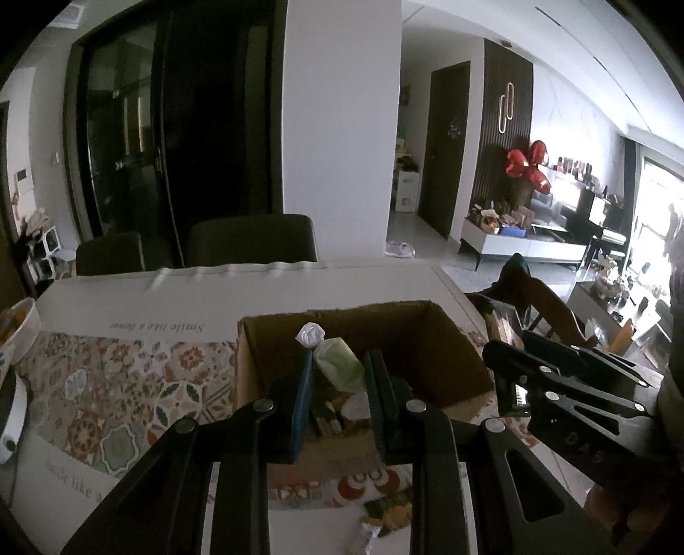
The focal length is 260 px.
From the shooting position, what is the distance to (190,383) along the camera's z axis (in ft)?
1.16

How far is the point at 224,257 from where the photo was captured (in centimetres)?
67.6

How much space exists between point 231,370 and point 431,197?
3.23m

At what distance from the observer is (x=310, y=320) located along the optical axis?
0.931 ft

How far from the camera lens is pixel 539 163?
72.93 inches

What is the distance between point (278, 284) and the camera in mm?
601

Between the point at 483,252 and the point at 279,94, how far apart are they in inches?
79.30

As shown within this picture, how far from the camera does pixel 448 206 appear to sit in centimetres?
267.8

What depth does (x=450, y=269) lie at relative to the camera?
221.4 cm

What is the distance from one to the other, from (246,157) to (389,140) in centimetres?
78.5

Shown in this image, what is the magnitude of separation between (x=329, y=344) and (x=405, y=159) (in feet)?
12.54

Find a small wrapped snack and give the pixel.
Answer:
[368,534]

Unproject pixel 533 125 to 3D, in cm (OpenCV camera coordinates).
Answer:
(198.5, -168.7, 172.5)

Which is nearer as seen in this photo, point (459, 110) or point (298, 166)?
point (298, 166)

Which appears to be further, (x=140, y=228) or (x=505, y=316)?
(x=140, y=228)

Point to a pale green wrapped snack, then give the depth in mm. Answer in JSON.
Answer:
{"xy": [338, 363], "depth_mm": 117}

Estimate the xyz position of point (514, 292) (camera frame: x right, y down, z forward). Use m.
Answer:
(0.480, 0.004, 0.603)

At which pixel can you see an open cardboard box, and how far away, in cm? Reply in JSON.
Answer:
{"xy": [453, 350], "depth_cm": 27.2}

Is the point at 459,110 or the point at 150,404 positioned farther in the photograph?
the point at 459,110

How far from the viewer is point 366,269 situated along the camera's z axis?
677 millimetres
